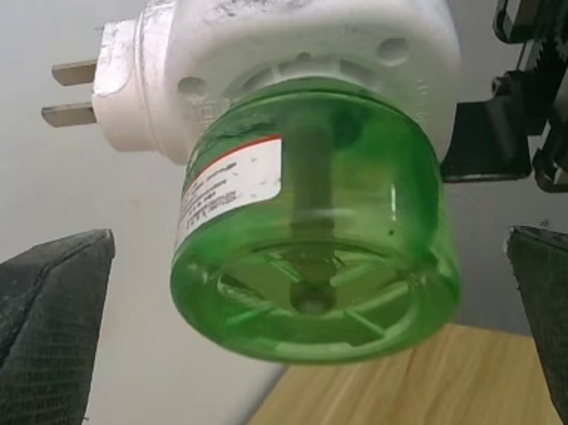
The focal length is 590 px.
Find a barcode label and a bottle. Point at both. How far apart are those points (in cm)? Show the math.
Barcode label: pixel (241, 179), depth ~ 8.8 cm
Bottle: pixel (314, 257), depth ~ 8.4 cm
Offset across the image ~ 1.5 cm
Depth offset = 8.8 - 8.4 = 0.4 cm
Total distance = sqrt(offset across the image**2 + depth offset**2) = sqrt(1.5**2 + 0.4**2) = 1.6 cm
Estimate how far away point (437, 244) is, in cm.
8.8
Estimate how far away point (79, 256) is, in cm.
8.3
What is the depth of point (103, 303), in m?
0.091
